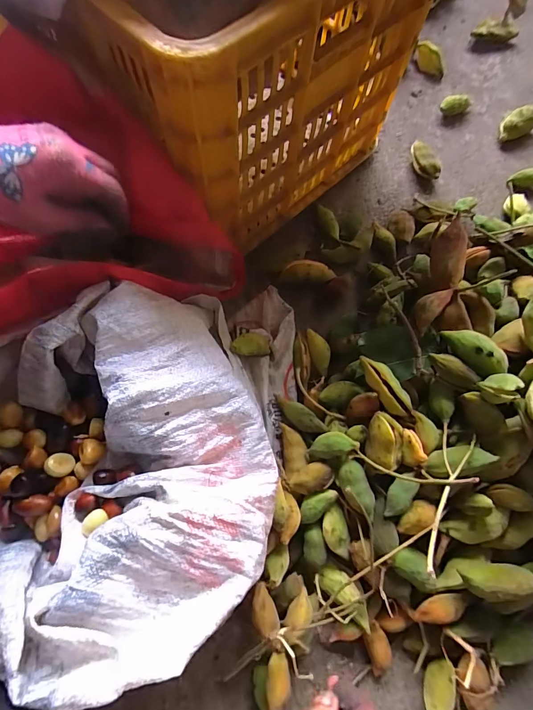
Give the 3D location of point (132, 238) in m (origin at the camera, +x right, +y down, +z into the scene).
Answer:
(-0.155, -0.135, 0.412)

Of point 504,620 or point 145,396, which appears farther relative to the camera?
point 504,620

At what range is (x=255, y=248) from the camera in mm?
551

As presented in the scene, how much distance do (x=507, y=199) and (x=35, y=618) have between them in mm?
802

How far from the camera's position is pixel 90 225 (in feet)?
0.977

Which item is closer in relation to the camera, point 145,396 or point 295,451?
point 145,396

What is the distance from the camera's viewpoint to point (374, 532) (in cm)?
38.2

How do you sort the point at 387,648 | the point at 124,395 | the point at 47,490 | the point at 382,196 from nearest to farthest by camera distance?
1. the point at 124,395
2. the point at 47,490
3. the point at 387,648
4. the point at 382,196

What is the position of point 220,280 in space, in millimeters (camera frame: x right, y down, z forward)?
(-62, -100, 482)

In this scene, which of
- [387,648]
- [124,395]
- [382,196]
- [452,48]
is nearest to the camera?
[124,395]

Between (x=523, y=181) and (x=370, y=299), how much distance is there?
1.189ft

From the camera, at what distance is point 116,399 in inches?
12.03

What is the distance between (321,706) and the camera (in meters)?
0.310

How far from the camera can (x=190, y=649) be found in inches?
11.01

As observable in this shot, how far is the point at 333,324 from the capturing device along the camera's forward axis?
0.522 m

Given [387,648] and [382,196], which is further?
[382,196]

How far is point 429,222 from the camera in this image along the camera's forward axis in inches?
22.09

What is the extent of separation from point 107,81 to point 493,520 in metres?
0.583

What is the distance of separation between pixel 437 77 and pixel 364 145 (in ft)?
0.865

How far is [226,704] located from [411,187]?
2.515 ft

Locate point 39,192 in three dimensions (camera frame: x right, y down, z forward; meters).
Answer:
(-0.163, -0.117, 0.256)

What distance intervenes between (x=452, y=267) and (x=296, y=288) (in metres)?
0.209

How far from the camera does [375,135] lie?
1.927ft
